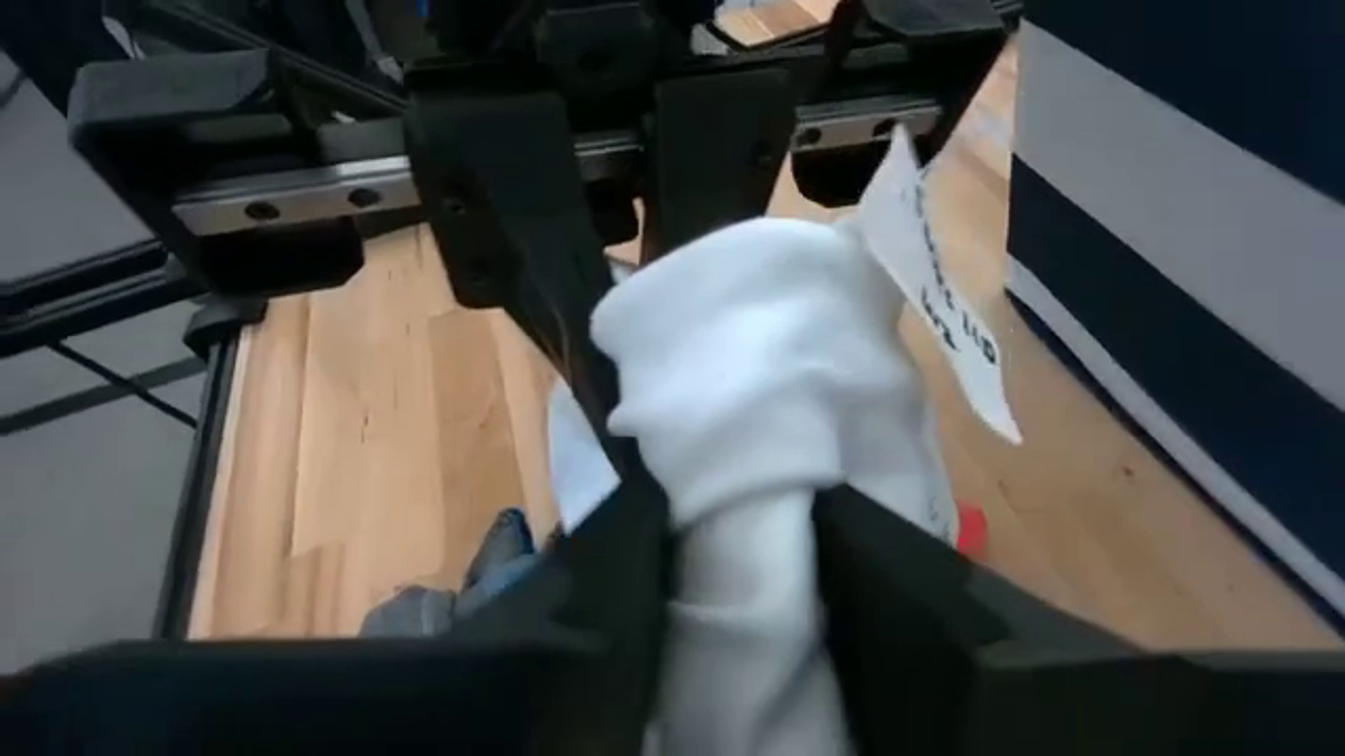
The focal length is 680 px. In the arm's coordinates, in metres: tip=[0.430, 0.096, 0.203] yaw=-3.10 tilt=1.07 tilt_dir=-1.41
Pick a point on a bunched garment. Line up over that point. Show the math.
Bunched garment: at (736, 494)
Spot straight below the gripper: (743, 500)
Offset right in the image: about 0.001 m
Offset up in the image: about -0.009 m
Image right, in the arm's axes = (cos(yaw), sin(yaw)) = (cos(-3.10), sin(-3.10)) = (-0.999, -0.042)
Image up, in the arm's axes = (-sin(yaw), cos(yaw)) = (0.042, -0.999)
Move = offset right * image right + offset up * image up = 0.001 * (-0.999, -0.042) + (-0.009) * (0.042, -0.999) = (-0.001, 0.009) m
New position = tip + move = (0.430, 0.096) + (-0.001, 0.009) = (0.429, 0.105) m
Distance to move = sqrt((-0.001)^2 + 0.009^2) = 0.009 m
Lined up before moving (within 0.02 m)? 0.009 < 0.02, so yes
